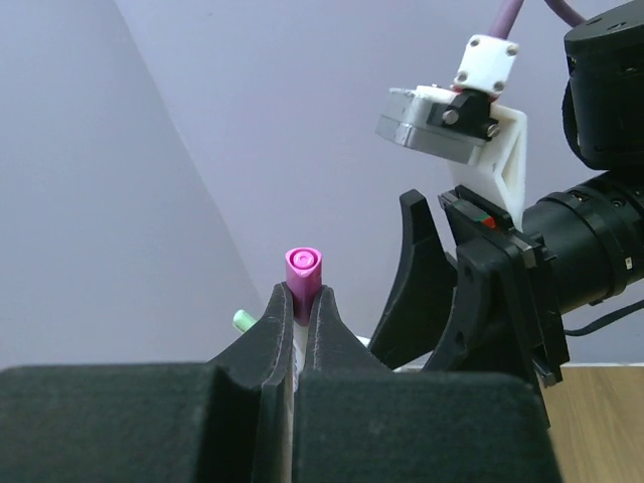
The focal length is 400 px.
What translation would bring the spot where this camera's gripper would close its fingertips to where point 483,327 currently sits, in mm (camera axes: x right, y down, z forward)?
(71, 14, 11)

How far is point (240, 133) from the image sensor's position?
1.947 ft

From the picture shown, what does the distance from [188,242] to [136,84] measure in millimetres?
238

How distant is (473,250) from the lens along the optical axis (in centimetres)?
15.9

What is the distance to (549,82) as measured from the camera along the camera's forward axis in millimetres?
461

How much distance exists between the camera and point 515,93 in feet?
1.559

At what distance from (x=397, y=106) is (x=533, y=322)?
0.351 ft

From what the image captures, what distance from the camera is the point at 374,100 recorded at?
52.0 centimetres

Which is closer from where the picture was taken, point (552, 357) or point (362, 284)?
point (552, 357)

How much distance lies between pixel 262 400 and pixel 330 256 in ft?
2.051

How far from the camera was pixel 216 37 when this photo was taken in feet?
1.732

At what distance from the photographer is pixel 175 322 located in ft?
1.852

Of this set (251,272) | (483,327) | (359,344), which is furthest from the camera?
(251,272)

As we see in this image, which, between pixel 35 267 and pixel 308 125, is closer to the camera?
pixel 35 267

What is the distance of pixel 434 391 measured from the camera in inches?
1.29

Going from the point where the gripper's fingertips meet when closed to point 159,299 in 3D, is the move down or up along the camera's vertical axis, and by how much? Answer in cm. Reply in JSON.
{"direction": "down", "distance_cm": 5.5}

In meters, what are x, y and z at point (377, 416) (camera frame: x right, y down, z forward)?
(0.004, 0.014, 0.032)

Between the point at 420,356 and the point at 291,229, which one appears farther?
the point at 291,229

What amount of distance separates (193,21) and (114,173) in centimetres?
23.0

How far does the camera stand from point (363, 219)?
24.37 inches

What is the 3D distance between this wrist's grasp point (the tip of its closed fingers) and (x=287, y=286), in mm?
15

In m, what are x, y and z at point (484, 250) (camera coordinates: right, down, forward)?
(0.064, 0.001, 0.157)

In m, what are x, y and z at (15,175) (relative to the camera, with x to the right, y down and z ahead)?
(-0.318, -0.073, 0.401)

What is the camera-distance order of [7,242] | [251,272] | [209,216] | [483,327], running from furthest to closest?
[251,272] > [209,216] > [7,242] > [483,327]

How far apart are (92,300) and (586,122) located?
19.41 inches

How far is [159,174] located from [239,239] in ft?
0.606

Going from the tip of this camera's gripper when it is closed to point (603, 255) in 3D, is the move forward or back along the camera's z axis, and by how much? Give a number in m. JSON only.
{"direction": "forward", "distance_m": 0.027}
